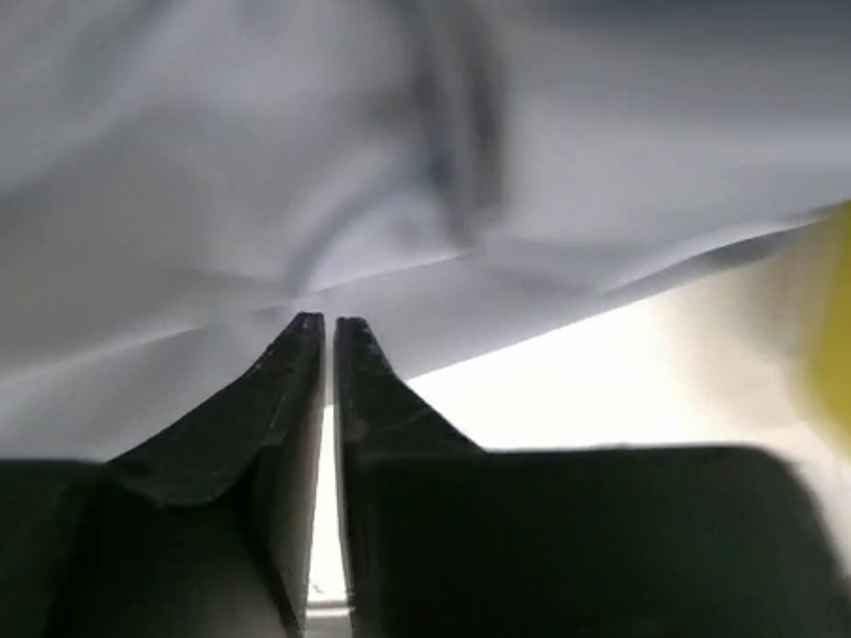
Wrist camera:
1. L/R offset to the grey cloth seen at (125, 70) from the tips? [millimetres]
43 mm to the left
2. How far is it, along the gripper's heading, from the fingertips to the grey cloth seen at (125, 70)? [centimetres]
About 4.9 cm
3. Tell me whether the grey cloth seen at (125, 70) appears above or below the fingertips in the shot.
Above
